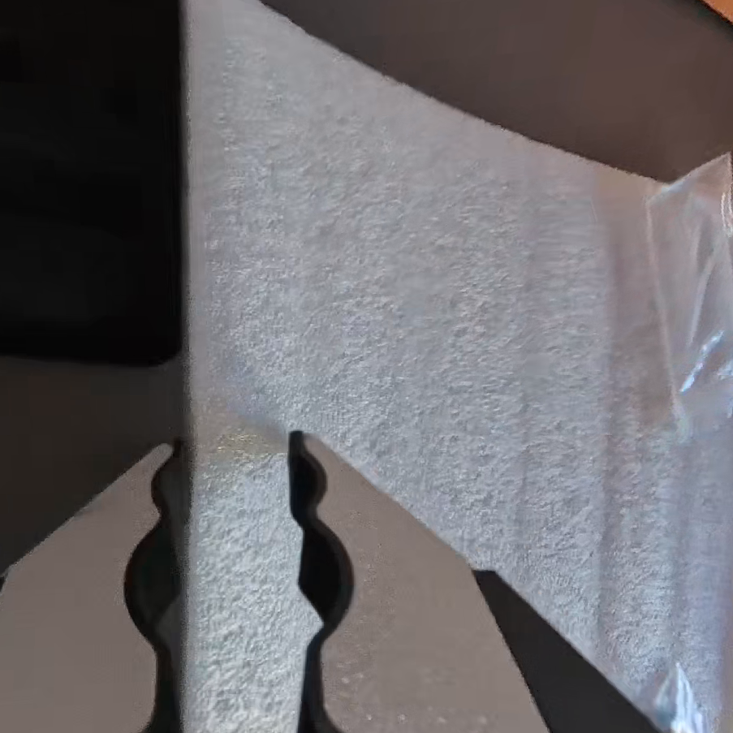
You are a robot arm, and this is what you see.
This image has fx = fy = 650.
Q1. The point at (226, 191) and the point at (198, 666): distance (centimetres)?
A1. Best guess: 11.2 centimetres.

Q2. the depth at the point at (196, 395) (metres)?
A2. I'd say 0.150 metres.

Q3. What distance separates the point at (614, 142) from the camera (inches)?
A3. Maybe 10.5 inches.

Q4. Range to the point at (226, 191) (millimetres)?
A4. About 158 millimetres.

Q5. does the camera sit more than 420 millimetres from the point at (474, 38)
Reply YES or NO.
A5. NO.

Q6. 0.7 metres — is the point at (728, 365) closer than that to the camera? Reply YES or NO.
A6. YES.

